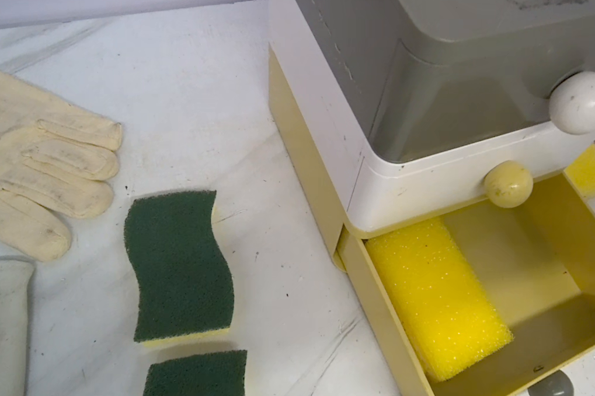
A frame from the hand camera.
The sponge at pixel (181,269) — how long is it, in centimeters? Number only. 11.1
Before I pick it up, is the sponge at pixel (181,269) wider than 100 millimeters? no
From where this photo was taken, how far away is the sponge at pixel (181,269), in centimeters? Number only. 30.0
